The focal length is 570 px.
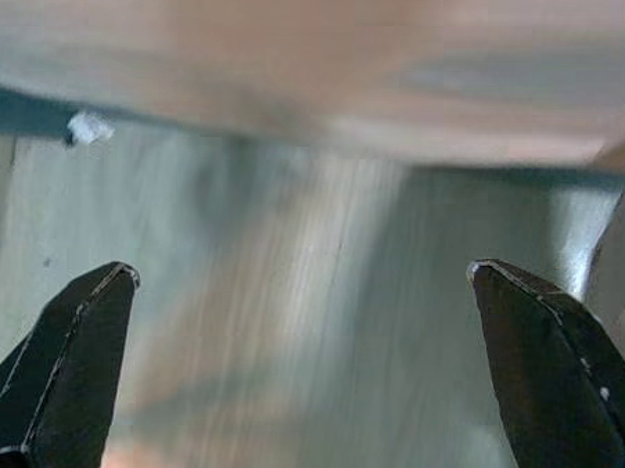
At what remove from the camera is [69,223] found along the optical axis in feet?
1.718

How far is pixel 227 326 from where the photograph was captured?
0.488 meters

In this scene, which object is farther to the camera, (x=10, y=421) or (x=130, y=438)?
(x=130, y=438)

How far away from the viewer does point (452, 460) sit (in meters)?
0.447

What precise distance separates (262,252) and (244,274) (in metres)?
0.025

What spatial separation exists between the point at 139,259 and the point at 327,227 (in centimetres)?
17.7

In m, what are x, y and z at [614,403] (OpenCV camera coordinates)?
(0.038, 0.021, 0.074)

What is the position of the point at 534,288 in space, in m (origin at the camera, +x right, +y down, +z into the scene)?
(0.036, 0.009, 0.095)

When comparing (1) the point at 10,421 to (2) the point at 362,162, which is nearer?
(1) the point at 10,421

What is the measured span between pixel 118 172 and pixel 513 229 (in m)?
0.339

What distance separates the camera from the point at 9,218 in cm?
54.1

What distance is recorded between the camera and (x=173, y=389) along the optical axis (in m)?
0.502

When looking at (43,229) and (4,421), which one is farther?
(43,229)

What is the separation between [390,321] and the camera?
0.454 meters

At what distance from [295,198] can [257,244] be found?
0.051 m

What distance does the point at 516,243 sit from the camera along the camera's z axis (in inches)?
16.82

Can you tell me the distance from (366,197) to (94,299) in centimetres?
37.4

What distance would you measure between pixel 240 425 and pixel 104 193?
24.3cm

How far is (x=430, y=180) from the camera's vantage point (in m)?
0.439

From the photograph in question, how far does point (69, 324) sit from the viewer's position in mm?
80

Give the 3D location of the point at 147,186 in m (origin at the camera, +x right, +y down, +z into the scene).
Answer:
(-0.149, -0.043, 0.501)
